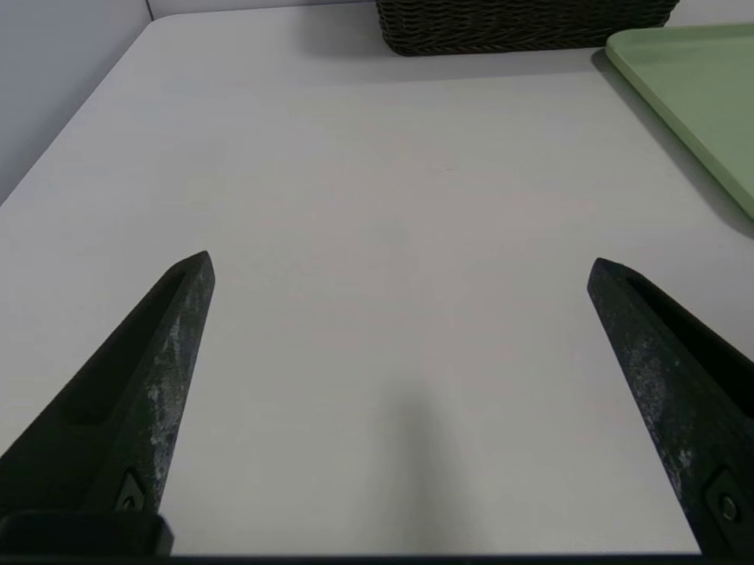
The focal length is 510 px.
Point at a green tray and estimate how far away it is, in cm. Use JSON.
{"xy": [750, 87], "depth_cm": 36.0}
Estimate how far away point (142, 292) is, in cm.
25.0
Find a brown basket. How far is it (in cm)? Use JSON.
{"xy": [429, 26], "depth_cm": 41.1}
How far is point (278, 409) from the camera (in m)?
0.200
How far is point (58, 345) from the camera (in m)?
0.229
